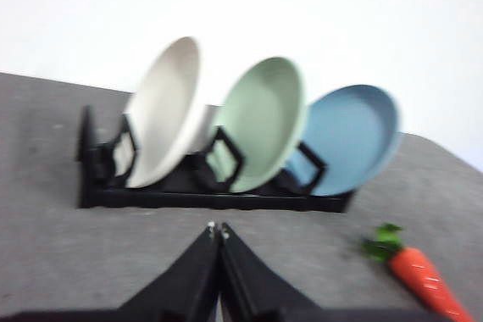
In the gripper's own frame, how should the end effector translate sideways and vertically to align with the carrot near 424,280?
Right 250 mm / down 234 mm.
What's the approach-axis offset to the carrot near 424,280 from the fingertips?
Roughly 284 mm.
